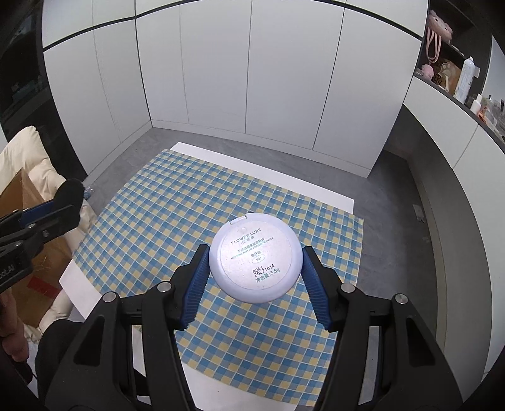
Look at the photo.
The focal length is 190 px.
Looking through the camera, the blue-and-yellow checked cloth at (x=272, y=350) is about 24 cm away.
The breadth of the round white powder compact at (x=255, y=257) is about 5 cm.
